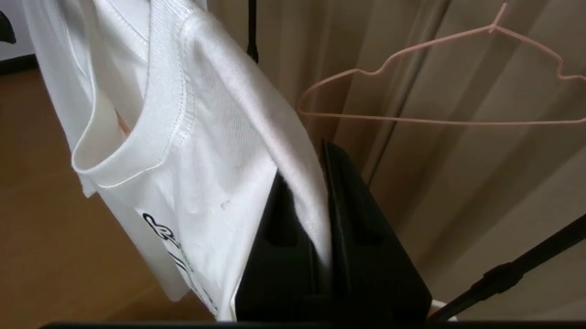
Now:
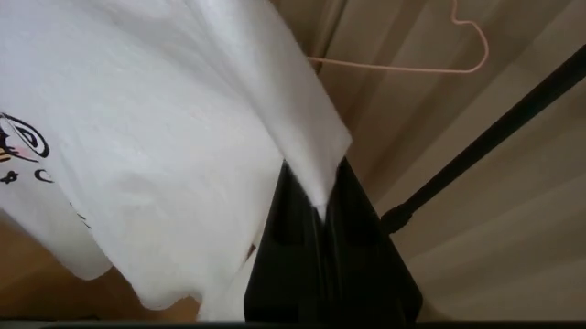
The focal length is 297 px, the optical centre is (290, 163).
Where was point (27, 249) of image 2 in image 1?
[136, 278]
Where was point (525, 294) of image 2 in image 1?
out of view
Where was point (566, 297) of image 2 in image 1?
out of view
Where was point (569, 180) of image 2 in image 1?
out of view
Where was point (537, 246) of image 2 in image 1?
out of view
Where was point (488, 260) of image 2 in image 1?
out of view
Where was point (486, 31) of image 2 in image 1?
out of view
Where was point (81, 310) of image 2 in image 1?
out of view
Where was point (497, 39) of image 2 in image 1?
out of view
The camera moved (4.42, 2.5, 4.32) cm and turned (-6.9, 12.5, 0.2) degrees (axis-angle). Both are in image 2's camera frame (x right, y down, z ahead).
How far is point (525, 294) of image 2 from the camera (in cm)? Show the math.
Same point in image 1: out of view, so can't triangulate
Estimated depth ≈ 74.6 cm
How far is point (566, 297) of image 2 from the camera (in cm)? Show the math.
Same point in image 1: out of view, so can't triangulate
Estimated depth ≈ 68.1 cm
